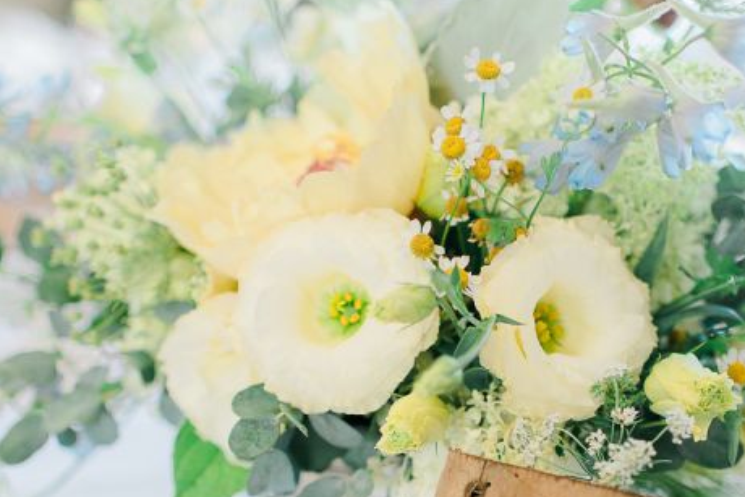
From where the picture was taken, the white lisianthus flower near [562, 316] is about 62.2cm away.
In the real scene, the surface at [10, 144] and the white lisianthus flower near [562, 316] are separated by 31.9cm, point to point.
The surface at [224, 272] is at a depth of 67.2cm.
